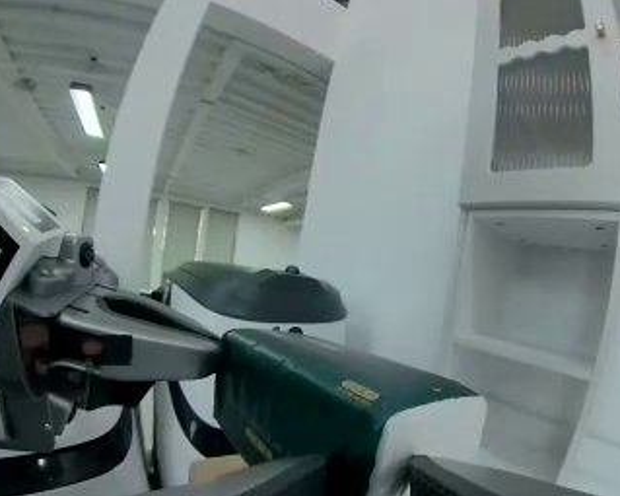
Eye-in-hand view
Taking depth into account, the spot at pixel (162, 174) and the pack located at (313, 397) are 544 centimetres apart.
Measured from the camera, the closer of the spot at pixel (162, 174) and the pack located at (313, 397) is the pack located at (313, 397).
The spot at pixel (137, 421) has a depth from the camera of 72 centimetres.
Relative to the camera, the spot at pixel (603, 432) sits at a depth of 34 centimetres.
